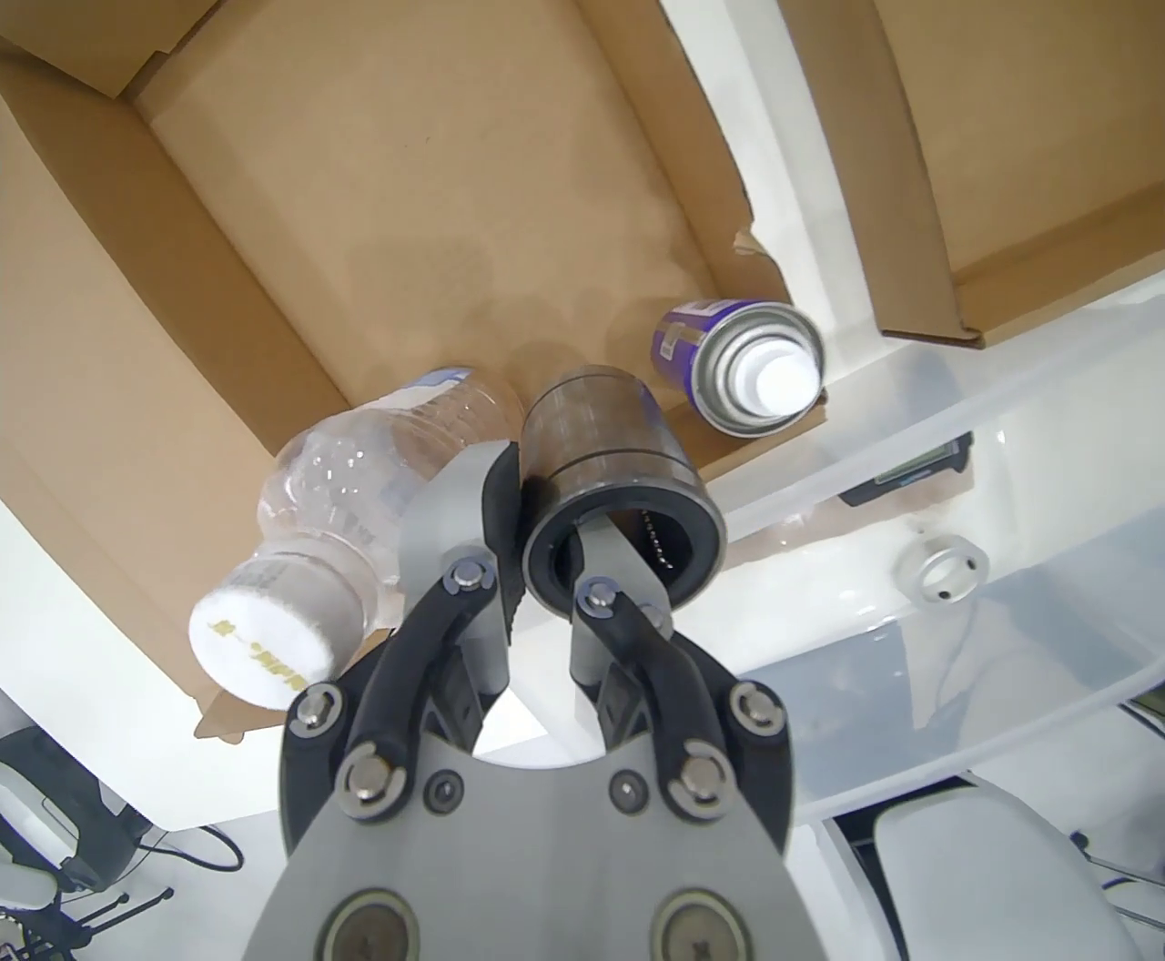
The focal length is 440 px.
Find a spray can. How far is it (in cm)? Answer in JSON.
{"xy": [744, 367], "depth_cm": 12.7}
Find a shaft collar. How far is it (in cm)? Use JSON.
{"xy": [941, 569], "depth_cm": 26.0}
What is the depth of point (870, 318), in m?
0.215
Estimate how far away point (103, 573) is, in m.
0.291
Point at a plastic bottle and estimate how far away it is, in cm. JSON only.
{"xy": [363, 482], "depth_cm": 11.3}
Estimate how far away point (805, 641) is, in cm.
29.7
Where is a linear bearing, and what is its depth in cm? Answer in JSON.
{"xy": [599, 440], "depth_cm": 12.0}
